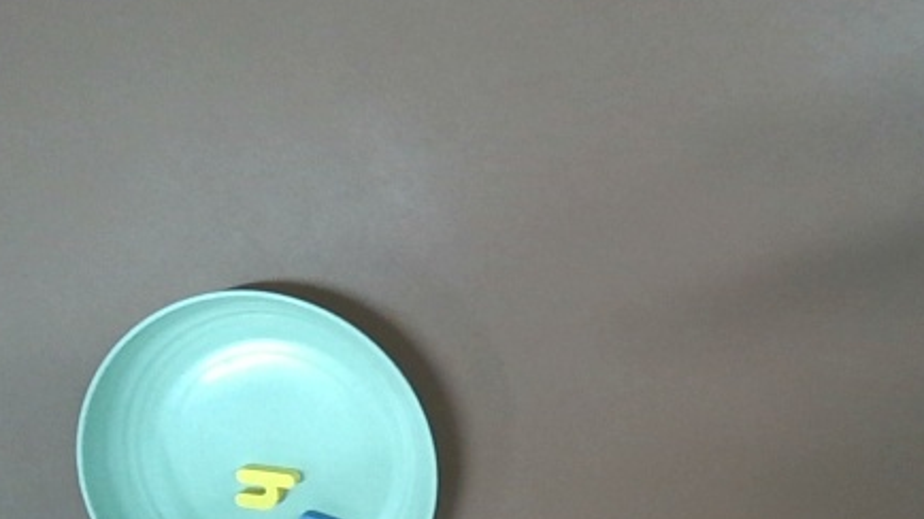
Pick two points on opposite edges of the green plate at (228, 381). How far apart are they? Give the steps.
Real span ≈ 19.7 cm
Opposite edges: (80, 428), (434, 491)
Span in pixels = √((434 - 80)² + (491 - 428)²) = 360 px
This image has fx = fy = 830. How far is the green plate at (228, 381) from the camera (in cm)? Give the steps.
Distance = focal length · real span / span in pixels = 830 · 19.7 / 360 = 45.4 cm
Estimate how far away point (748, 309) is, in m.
0.447
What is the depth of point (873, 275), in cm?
44.2
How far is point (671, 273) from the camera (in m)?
0.445
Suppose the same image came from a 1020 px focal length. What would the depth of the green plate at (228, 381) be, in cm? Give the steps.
Distance = focal length · real span / span in pixels = 1020 · 19.7 / 360 = 55.8 cm
